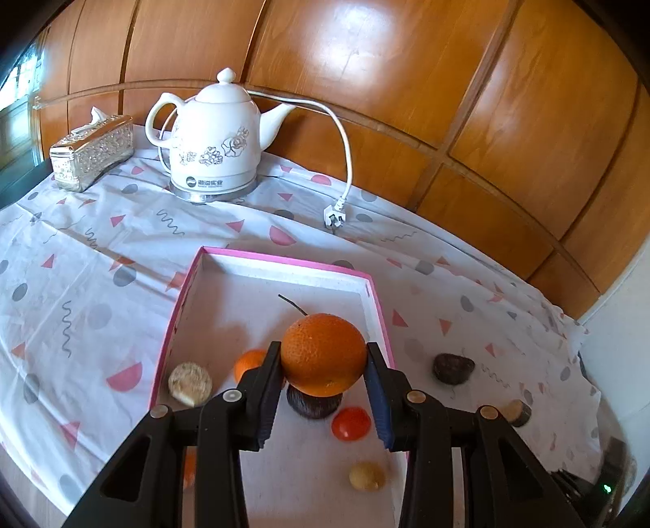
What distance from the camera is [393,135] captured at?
369 mm

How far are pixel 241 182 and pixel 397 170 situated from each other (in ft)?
0.90

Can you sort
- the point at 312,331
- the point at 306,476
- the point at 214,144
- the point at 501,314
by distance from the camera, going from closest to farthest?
1. the point at 312,331
2. the point at 306,476
3. the point at 214,144
4. the point at 501,314

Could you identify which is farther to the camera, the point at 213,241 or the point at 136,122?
the point at 136,122

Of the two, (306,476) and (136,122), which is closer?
(306,476)

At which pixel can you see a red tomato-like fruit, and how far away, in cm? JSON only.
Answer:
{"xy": [351, 424], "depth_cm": 16.5}

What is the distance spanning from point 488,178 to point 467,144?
3.11 inches

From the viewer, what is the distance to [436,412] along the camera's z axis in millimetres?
64

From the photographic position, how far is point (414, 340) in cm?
27.8

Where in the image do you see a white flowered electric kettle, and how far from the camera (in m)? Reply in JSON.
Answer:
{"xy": [211, 137], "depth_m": 0.265}

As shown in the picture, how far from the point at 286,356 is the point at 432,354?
230mm

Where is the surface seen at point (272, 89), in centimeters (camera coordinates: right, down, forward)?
(-9.0, -34.9, 34.3)

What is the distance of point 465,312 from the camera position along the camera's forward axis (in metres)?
0.35

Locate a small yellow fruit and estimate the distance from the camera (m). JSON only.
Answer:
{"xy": [366, 477], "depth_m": 0.138}

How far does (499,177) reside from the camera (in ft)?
1.17

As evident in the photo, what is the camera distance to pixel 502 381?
0.917ft

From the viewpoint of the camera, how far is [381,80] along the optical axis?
0.30 meters

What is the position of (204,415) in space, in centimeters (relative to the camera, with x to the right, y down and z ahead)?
(-3.6, 4.0, 6.1)

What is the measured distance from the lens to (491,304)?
14.64 inches

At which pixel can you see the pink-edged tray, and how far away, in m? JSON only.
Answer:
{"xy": [284, 260], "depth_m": 0.253}

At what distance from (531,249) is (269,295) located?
581 mm

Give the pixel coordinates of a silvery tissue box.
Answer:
(92, 152)
